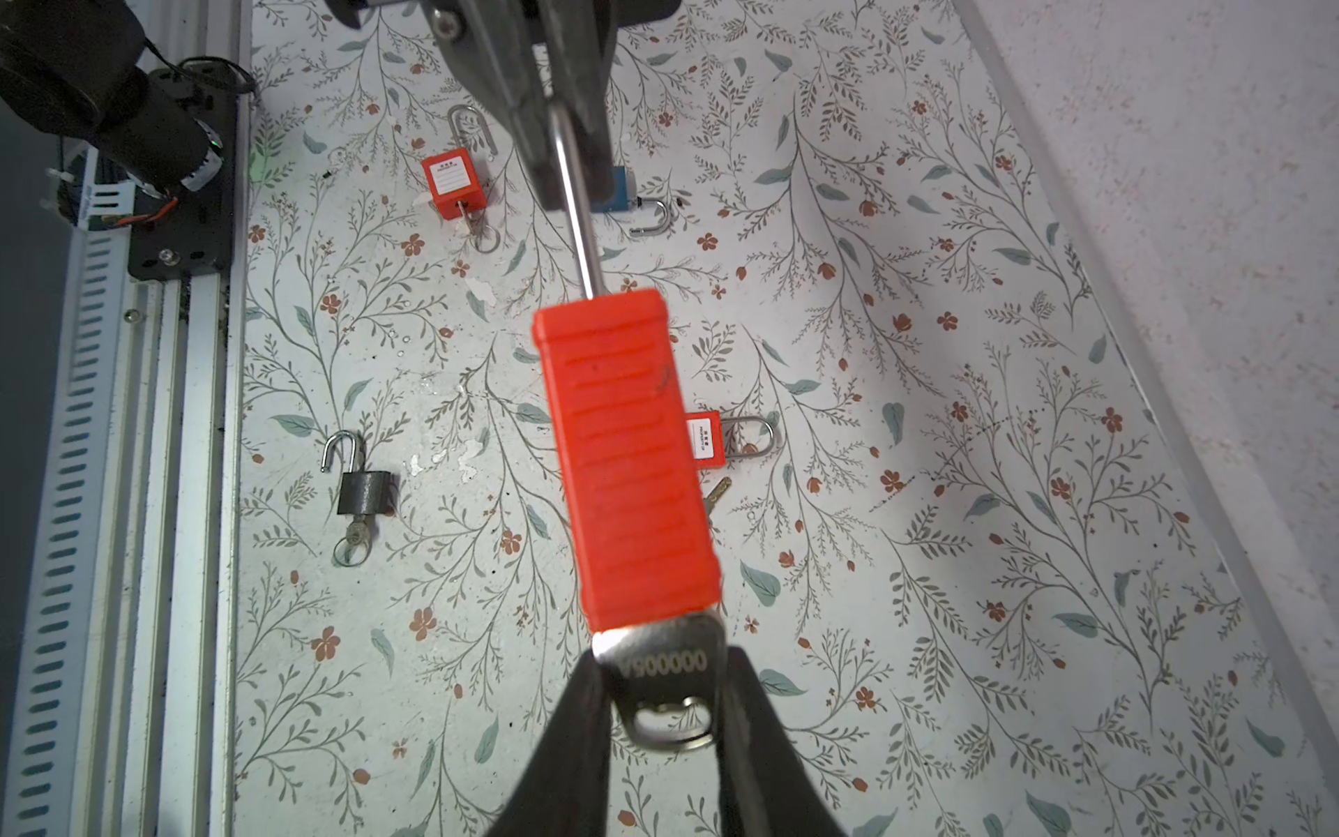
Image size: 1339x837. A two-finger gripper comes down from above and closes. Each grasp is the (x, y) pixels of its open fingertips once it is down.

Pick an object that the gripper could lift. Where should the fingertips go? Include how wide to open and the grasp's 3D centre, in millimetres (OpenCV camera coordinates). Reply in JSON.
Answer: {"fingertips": [[331, 491], [407, 490]], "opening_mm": 53, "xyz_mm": [-213, 58, 338]}

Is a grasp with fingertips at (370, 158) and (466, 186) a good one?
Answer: No

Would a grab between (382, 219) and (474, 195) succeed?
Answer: No

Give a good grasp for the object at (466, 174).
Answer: [[426, 209], [494, 186]]

